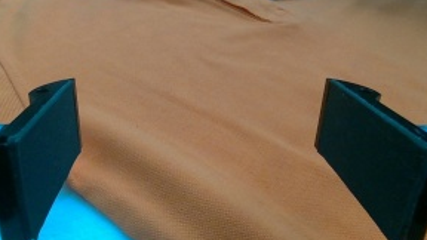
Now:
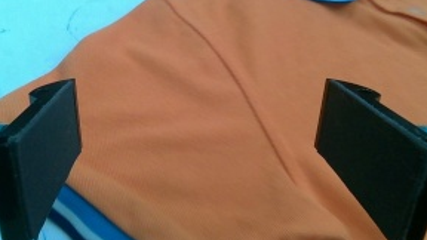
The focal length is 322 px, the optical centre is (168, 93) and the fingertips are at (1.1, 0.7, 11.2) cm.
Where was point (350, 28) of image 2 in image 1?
[132, 5]
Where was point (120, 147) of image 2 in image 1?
out of view
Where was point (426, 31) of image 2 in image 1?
out of view
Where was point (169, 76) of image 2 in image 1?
out of view
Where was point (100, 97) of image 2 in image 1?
out of view
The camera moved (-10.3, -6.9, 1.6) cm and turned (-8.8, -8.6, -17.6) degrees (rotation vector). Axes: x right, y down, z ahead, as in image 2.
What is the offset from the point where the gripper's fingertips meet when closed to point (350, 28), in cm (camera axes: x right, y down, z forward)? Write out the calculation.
In image 1: (132, 5)
Lens distortion: small
Without the rotation = (132, 5) rotated by (8.8, 8.6, 17.6) degrees = (217, -50)
Disparity in x = 217 - 350 = -133 px
Pixels from centre = 217 - 168 = 49 px
Depth = (focal length * move right - pixels from centre * move ahead) / disparity = (322 * (-10.3) - 49 * 1.6) / (-133) = (-3316.6 - 78.4) / (-133) = -3395 / (-133) = 25.5 cm
Right of the camera = (x - centre x) * depth / focal length = (350 - 168) * 25.5 / 322 = 14.4 cm
Down from the camera = (y - centre y) * depth / focal length = (28 - 93) * 25.5 / 322 = -5.1 cm
Offset = (right, down, depth) - fingertips = (14.4, -5.1, 25.5) - (1.1, 0.7, 11.2) = (13.3, -5.8, 14.3) cm
Between the fingers? no
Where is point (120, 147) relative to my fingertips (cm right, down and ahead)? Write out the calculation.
In image 1: out of view, so can't triangulate
Estimated depth ≈ 15.9 cm
Right of the camera = (x - centre x) * depth / focal length = (120 - 168) * 15.9 / 322 = -2.4 cm
Down from the camera = (y - centre y) * depth / focal length = (147 - 93) * 15.9 / 322 = 2.7 cm
Offset = (right, down, depth) - fingertips = (-2.4, 2.7, 15.9) - (1.1, 0.7, 11.2) = (-3.5, 2.0, 4.7) cm
Between the fingers? no
